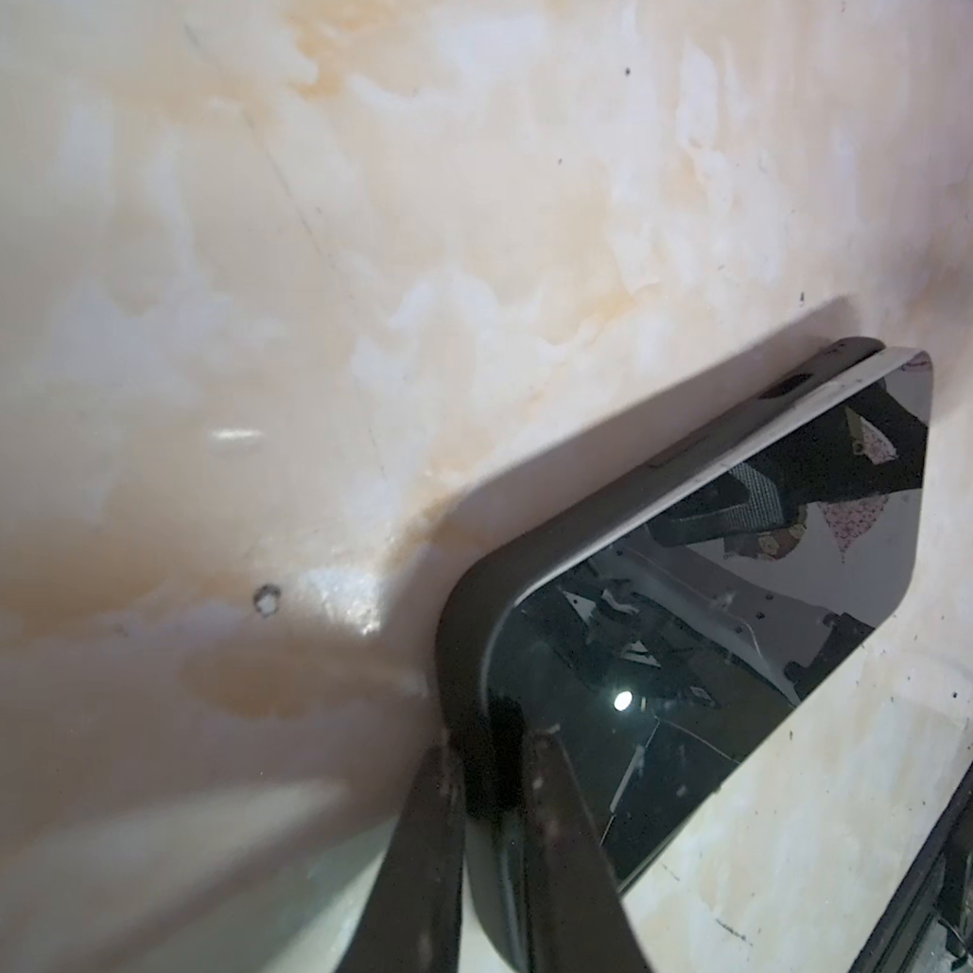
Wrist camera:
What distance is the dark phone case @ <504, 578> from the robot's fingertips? 1.2 in
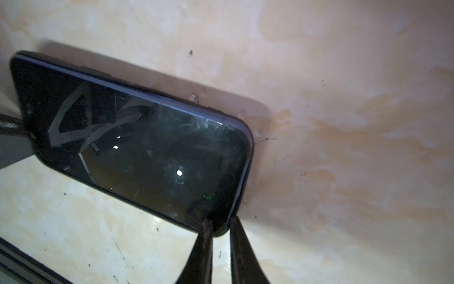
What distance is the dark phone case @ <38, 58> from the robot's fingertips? 5.4 in
